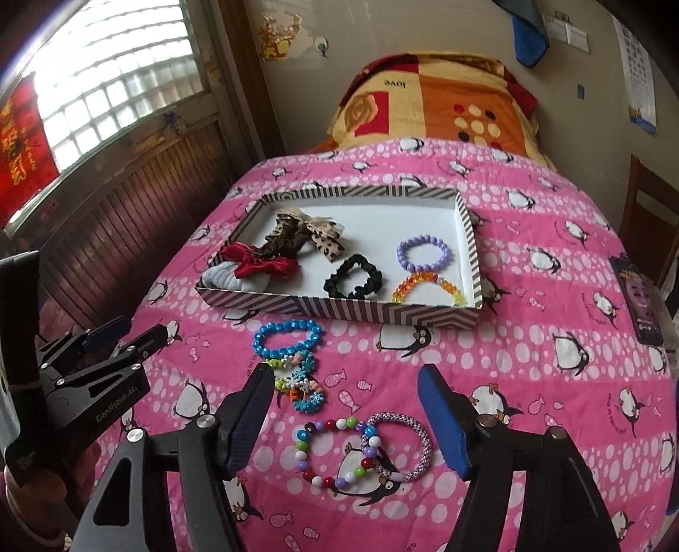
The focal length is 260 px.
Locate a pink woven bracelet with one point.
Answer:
(399, 446)

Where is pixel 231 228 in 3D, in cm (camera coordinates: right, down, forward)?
(-20.2, -13.4, 43.7)

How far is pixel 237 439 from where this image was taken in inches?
2.80

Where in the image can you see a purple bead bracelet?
(422, 252)

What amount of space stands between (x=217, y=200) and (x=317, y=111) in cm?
43.7

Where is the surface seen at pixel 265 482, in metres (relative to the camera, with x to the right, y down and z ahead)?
(-0.064, 0.153, 0.176)

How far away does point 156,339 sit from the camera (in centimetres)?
16.8

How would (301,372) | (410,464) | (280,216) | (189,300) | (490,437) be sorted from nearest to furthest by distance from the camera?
(490,437) < (410,464) < (301,372) < (189,300) < (280,216)

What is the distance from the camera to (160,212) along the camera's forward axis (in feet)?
1.584

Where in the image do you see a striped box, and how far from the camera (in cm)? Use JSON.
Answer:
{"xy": [339, 309], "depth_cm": 25.5}

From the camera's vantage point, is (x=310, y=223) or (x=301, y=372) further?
(x=310, y=223)

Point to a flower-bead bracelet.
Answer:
[299, 384]

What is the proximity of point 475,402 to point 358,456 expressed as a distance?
0.356 ft

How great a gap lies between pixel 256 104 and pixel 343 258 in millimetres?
721

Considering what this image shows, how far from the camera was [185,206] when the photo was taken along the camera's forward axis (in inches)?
21.82

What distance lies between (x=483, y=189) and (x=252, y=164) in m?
0.713

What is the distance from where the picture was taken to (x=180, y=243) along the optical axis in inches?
22.35

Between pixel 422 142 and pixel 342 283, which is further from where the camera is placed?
pixel 422 142

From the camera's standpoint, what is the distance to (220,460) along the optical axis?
2.41 inches

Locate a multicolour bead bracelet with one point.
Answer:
(337, 452)

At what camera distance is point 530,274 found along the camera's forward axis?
0.266 m

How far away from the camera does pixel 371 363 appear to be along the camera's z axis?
23.5cm

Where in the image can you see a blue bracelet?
[286, 339]
